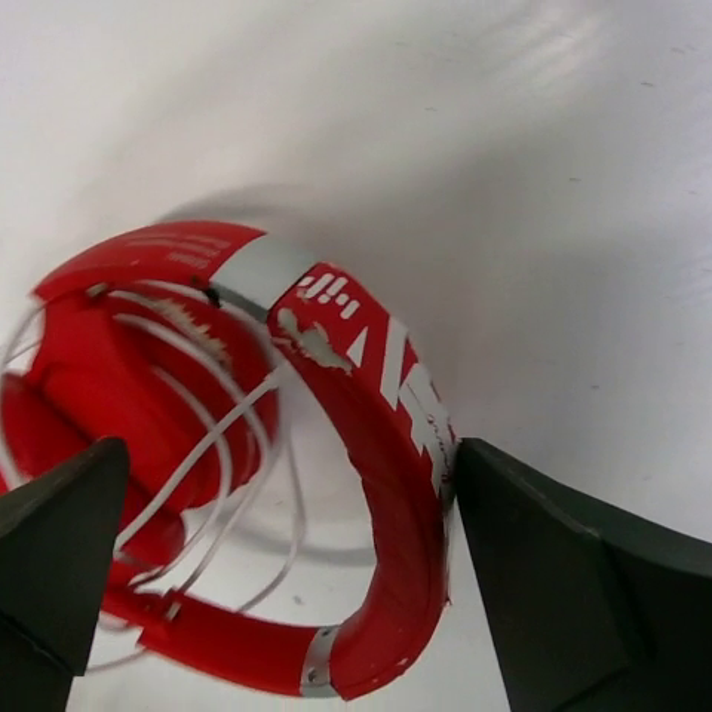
How much lateral travel brings the tool tip in line with the point at pixel (x=387, y=401)? (Unit: cm)
2.0 cm to the right
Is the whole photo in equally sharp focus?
No, the image is soft overall and some parts, such as the left side, look blurrier than others.
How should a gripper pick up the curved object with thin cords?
Grip it by the solid band and avoid snagging or pulling the loose cords.
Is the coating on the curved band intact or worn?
Worn, with peeled patches
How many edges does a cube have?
Twelve
